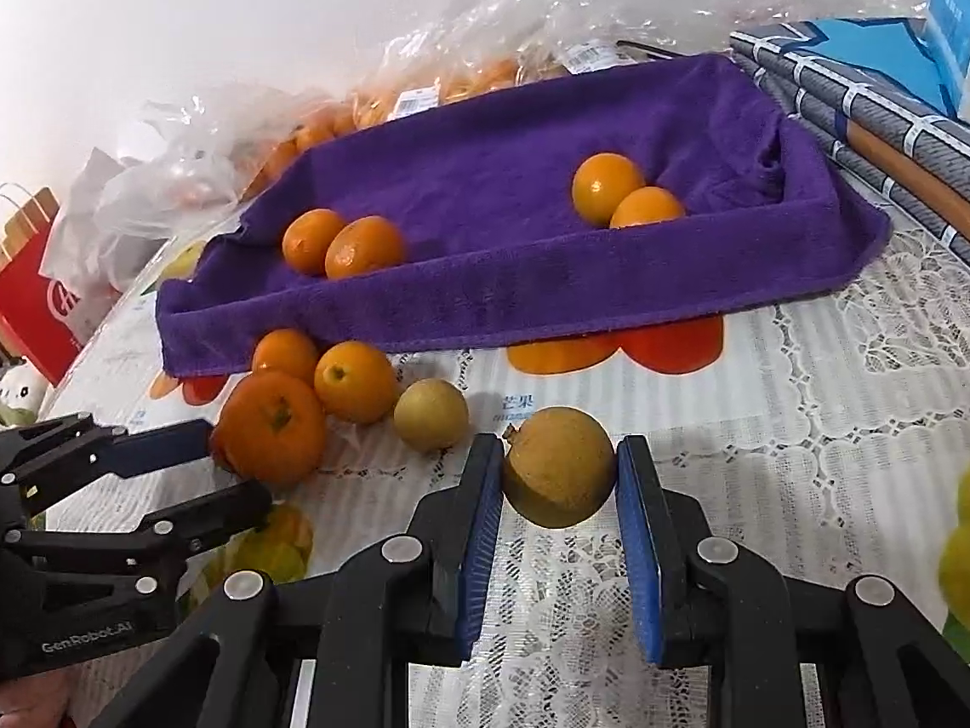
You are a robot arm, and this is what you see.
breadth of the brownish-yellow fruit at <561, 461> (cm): 2.4
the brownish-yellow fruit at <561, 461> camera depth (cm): 10.6
